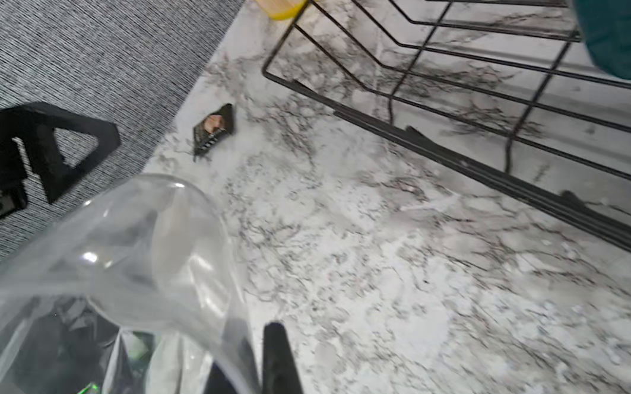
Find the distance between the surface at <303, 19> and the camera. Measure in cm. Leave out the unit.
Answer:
57
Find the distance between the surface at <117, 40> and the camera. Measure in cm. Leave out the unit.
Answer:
64
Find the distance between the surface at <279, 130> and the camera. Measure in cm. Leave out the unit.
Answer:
51
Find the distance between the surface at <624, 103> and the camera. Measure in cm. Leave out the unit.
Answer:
29
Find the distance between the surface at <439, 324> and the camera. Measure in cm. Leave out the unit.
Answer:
31
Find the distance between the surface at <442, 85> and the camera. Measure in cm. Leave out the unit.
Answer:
38
